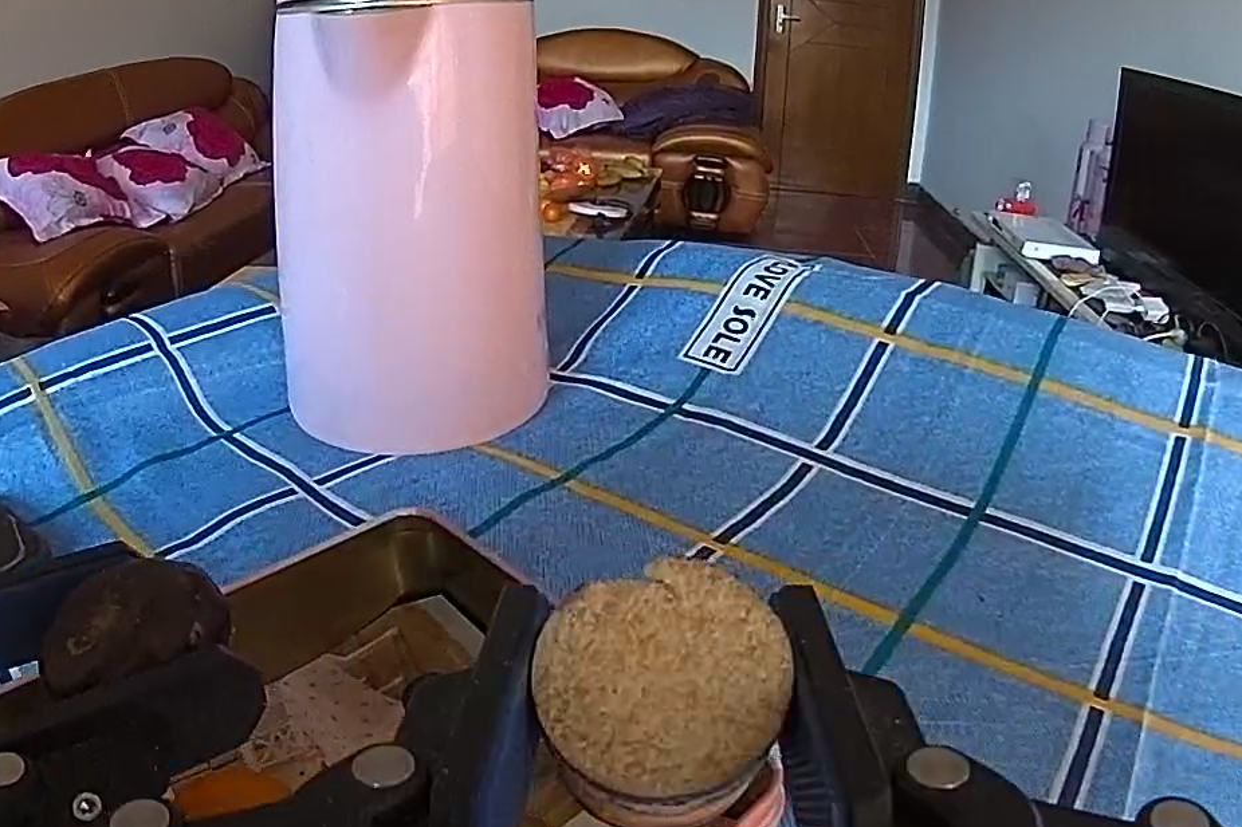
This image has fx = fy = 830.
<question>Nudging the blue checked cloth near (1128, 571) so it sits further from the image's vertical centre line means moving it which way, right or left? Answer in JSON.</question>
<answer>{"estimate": "right"}</answer>
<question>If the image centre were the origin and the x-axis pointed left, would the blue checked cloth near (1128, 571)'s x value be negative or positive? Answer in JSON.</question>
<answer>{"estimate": "negative"}</answer>
